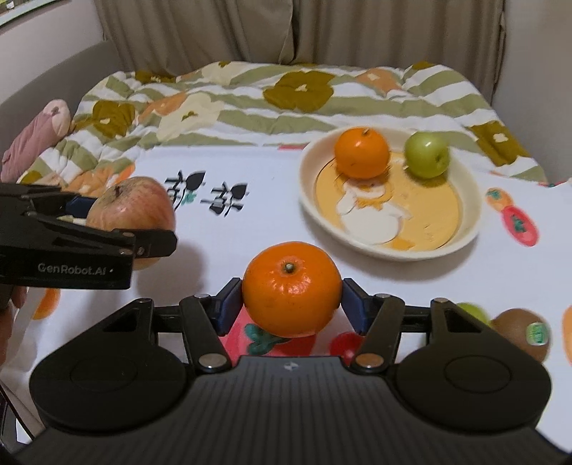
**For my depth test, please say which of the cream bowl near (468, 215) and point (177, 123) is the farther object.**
point (177, 123)

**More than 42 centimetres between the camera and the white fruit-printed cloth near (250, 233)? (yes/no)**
no

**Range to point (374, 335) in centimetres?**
6.9

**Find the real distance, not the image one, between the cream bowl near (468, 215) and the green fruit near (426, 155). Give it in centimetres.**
7.7

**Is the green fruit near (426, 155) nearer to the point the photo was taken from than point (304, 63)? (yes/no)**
yes

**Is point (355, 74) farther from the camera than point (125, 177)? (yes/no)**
yes

